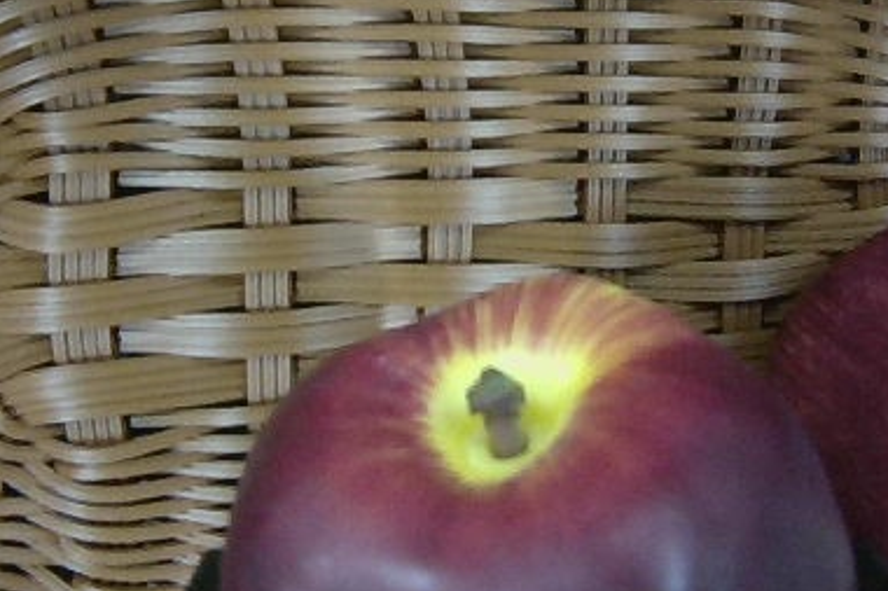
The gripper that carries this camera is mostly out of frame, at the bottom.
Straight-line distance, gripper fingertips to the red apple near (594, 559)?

0.050 metres away.

